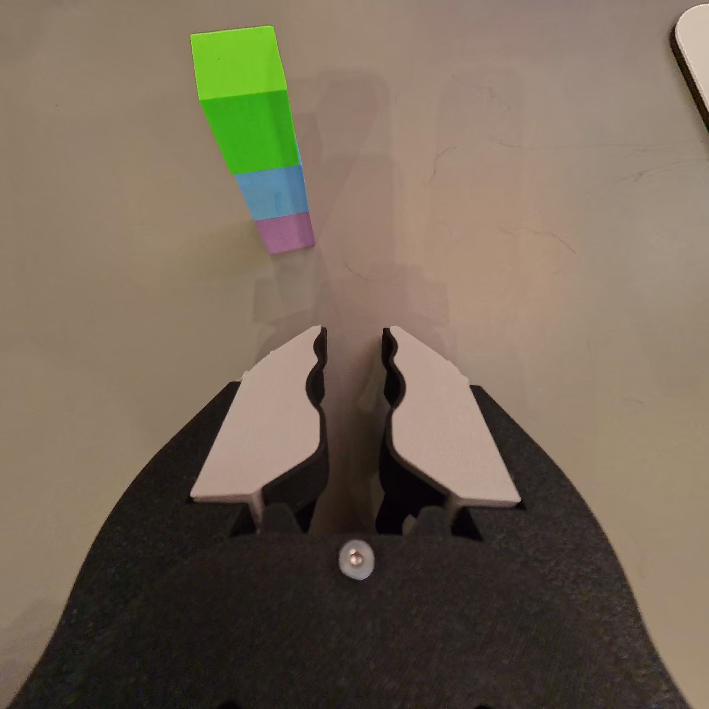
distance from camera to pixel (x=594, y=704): 3.7 centimetres
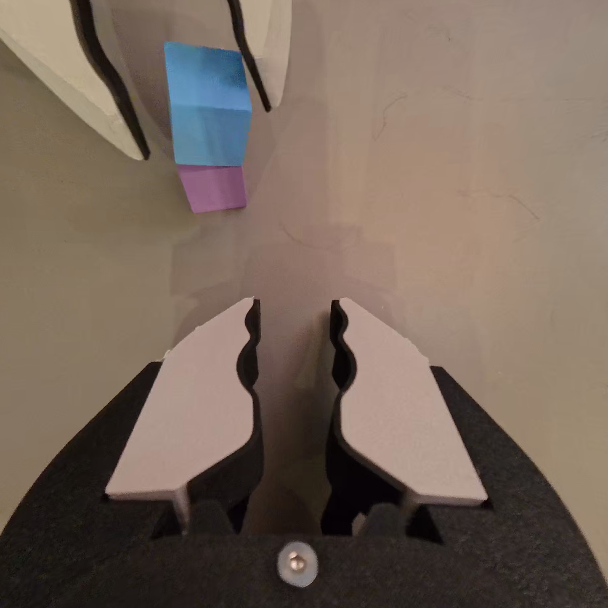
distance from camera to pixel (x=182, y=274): 14.9 centimetres
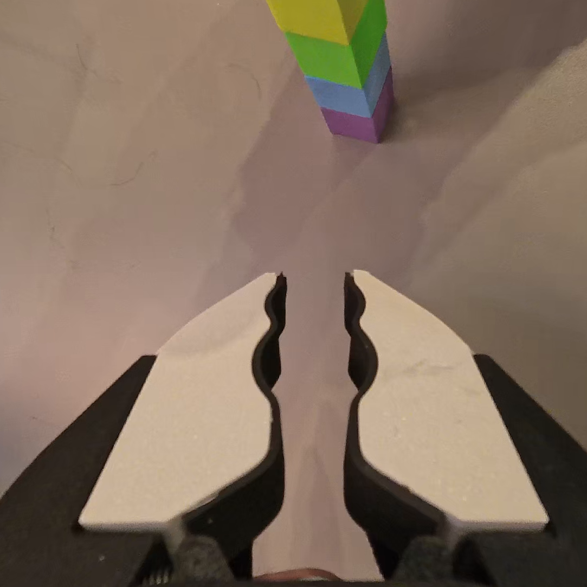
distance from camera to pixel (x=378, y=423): 7.6 centimetres
